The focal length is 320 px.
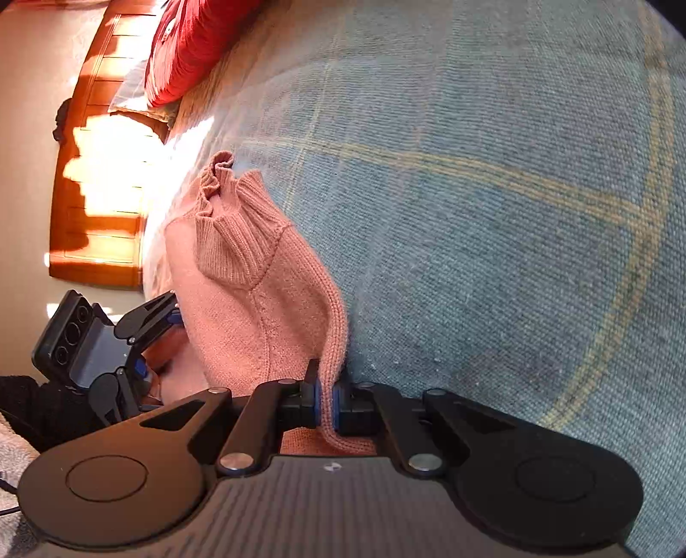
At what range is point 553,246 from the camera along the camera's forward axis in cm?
6.6

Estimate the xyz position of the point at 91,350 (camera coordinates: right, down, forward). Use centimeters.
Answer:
(-24.2, 5.4, 24.6)

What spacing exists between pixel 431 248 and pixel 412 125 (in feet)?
0.154

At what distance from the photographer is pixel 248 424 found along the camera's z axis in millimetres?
69

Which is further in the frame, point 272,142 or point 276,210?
point 272,142

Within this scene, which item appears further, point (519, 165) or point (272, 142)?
point (272, 142)

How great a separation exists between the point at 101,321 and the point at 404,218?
31.9 centimetres

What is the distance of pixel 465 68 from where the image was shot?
0.080m

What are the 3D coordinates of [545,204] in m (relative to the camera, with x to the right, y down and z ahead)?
(0.053, -0.023, 0.067)

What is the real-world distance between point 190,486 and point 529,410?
0.270ft

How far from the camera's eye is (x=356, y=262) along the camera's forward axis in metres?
0.127

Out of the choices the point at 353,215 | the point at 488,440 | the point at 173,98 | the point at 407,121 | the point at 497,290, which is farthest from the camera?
the point at 173,98

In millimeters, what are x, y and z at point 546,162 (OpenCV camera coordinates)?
(54, -35, 65)

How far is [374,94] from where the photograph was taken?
0.388 ft

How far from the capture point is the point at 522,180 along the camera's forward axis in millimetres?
72

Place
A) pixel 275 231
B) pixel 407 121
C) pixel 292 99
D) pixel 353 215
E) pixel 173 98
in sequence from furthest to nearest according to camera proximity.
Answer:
1. pixel 173 98
2. pixel 292 99
3. pixel 275 231
4. pixel 353 215
5. pixel 407 121

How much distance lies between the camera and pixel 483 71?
0.074 m

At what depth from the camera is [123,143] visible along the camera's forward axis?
1.113 metres

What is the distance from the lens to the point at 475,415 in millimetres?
75

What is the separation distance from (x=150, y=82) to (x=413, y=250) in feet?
4.268

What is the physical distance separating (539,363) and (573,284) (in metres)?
0.022

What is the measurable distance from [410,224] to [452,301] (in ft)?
0.100
